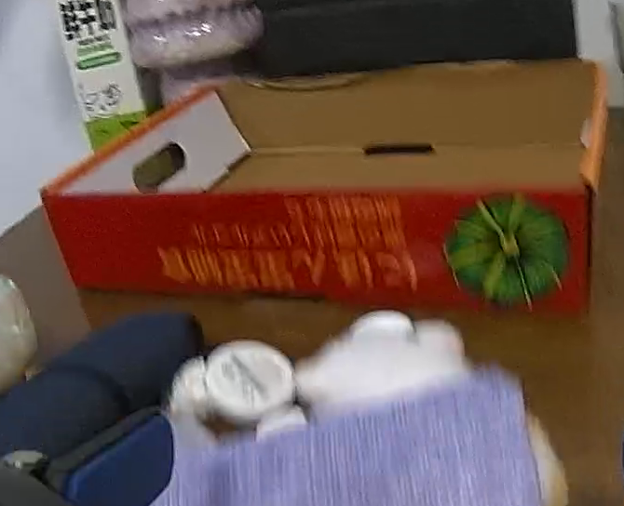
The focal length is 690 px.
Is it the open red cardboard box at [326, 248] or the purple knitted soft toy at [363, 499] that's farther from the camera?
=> The open red cardboard box.
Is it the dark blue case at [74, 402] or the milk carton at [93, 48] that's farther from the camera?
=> The milk carton.
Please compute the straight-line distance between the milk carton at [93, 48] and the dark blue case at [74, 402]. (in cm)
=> About 48.1 cm apart.
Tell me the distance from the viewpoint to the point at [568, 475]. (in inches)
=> The depth is 9.3 in.
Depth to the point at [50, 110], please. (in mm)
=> 839 mm, roughly.
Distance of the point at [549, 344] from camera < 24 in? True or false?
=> true
